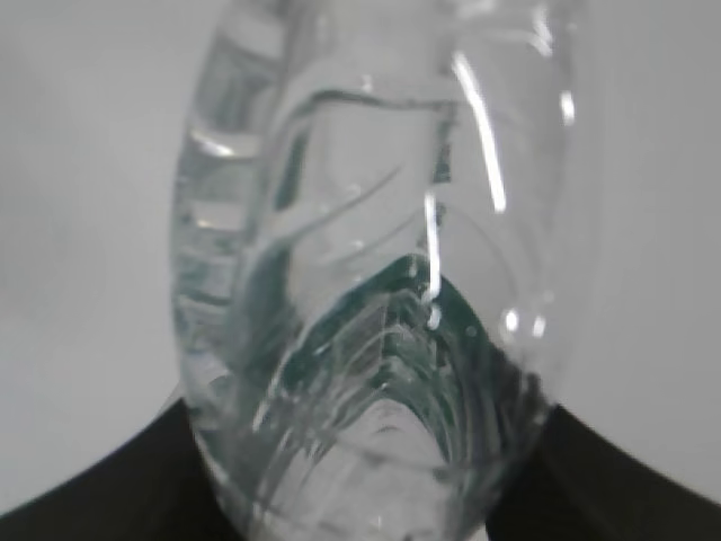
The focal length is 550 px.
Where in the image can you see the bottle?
(372,283)

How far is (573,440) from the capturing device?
81 mm

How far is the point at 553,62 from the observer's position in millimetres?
345

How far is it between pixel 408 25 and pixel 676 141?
0.18 meters

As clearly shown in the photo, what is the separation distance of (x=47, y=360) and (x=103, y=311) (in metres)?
0.04

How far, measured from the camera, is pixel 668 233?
1.148ft

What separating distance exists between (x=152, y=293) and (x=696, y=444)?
0.40 m

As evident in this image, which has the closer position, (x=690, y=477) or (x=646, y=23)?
(x=646, y=23)

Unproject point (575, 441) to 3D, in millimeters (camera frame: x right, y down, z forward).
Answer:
(31, 28, 81)

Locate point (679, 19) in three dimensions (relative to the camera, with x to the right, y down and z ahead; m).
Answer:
(0.188, -0.137, 0.330)

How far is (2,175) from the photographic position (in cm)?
28.3

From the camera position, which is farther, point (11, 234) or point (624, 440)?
point (624, 440)

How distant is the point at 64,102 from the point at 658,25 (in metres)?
0.34

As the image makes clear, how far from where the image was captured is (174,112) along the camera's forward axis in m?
0.38

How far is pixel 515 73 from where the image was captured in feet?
1.15

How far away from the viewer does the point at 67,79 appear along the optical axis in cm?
29.4

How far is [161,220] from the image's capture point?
0.41 meters

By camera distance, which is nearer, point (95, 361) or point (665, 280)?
point (665, 280)
